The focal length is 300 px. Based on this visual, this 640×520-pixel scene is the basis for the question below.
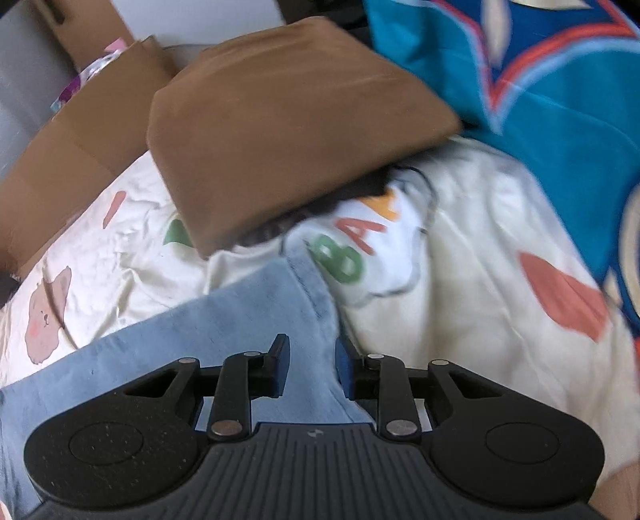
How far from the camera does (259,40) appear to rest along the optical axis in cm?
29.1

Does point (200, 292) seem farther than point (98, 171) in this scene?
No

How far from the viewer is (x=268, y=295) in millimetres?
221

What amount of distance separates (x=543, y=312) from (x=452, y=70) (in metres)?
0.206

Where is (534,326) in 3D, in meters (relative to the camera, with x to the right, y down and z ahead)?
(0.148, 0.037, 0.163)

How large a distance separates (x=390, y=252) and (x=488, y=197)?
0.315 feet

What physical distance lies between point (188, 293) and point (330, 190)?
0.151 meters

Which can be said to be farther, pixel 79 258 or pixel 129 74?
pixel 79 258

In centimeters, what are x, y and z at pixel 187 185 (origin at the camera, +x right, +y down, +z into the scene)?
(-11.6, -7.7, 23.7)

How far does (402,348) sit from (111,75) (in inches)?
20.65

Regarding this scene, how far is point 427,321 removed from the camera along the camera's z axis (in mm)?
183

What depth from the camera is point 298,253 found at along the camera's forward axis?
8.96 inches

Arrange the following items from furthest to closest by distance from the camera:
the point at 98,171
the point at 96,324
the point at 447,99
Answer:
the point at 98,171 → the point at 96,324 → the point at 447,99

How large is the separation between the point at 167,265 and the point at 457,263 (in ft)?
0.869

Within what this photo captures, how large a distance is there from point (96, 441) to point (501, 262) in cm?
23.1

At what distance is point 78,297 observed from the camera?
31.7cm

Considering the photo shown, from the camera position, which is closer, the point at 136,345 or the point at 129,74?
the point at 136,345

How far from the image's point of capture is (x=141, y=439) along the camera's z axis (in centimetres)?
4.5

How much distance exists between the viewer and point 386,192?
230mm

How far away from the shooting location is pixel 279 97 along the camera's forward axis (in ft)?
0.753

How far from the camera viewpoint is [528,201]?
7.50 inches

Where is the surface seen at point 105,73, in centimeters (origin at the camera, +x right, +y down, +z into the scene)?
(-32.8, -30.4, 28.8)

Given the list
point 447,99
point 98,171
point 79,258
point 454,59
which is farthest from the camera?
point 98,171
